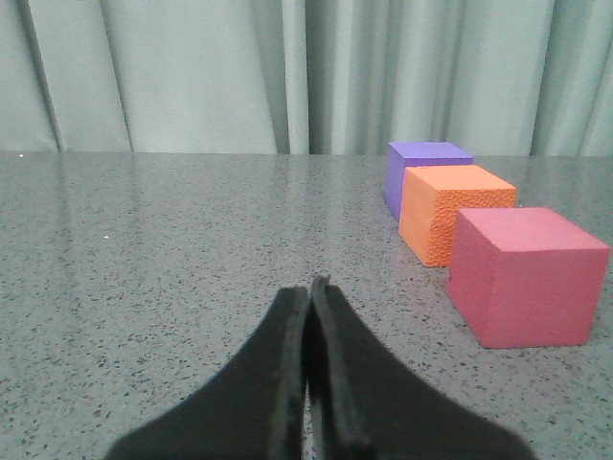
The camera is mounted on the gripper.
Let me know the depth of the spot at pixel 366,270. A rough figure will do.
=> 34 cm
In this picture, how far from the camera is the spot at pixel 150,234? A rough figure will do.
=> 39 cm
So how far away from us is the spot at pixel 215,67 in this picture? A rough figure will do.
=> 61 cm
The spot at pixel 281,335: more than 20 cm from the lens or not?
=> no
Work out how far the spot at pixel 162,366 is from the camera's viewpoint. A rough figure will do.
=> 24 cm
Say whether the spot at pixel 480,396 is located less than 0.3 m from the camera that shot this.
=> yes
